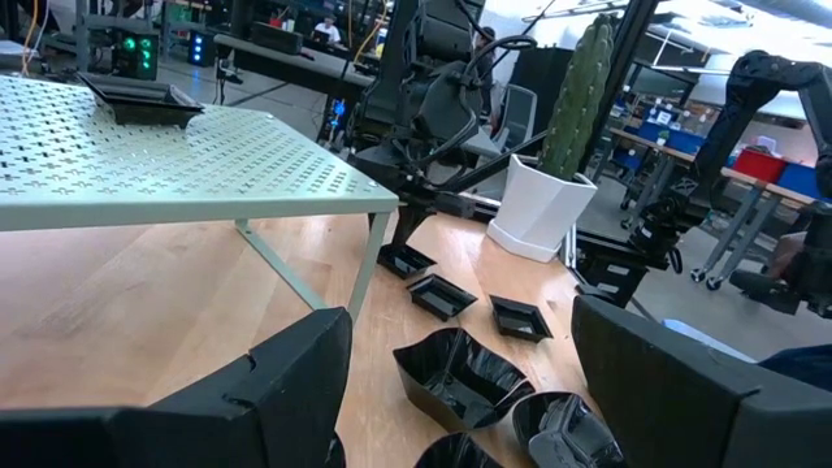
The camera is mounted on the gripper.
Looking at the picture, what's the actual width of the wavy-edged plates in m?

0.092 metres.

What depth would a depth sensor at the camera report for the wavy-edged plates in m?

0.359 metres.

